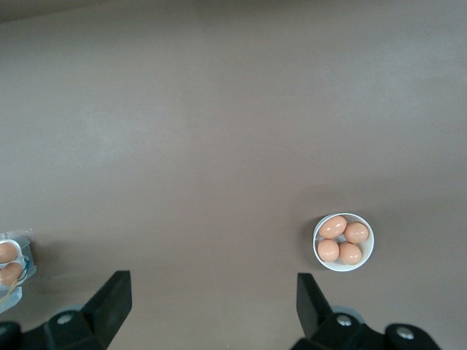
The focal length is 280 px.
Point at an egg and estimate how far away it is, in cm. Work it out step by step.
Pixel: (333, 227)
Edges: (320, 235), (345, 220)
Size in pixels = √((345 − 320)² + (235 − 220)²) = 29 px
Physical size ≈ 5.7 cm
Depth = focal length × physical size ÷ size in pixels = 280 × 5.7 ÷ 29 = 55.0 cm
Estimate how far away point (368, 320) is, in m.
0.611
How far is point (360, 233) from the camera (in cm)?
54.3
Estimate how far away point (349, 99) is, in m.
0.563
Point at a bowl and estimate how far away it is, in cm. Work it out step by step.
Pixel: (367, 246)
Edges: (313, 242), (373, 242)
Size in pixels = 373 − 313 = 60 px
Physical size ≈ 11.6 cm
Depth = focal length × physical size ÷ size in pixels = 280 × 11.6 ÷ 60 = 54.1 cm
